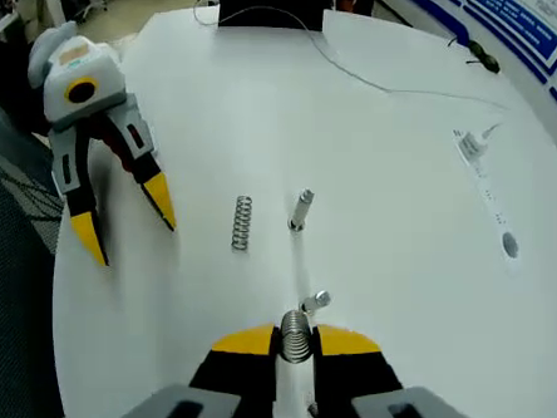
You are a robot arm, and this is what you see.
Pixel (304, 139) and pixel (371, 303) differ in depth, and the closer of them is pixel (371, 303).
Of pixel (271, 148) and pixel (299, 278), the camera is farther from pixel (271, 148).
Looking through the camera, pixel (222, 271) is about 9.3 inches away.
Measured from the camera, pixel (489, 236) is 11.1 inches away.
